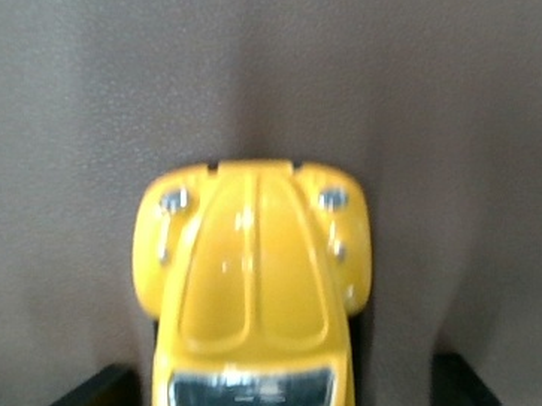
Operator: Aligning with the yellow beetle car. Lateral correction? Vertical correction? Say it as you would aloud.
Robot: Zero centimetres left, then five centimetres up
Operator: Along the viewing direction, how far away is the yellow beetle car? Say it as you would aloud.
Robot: Eleven centimetres
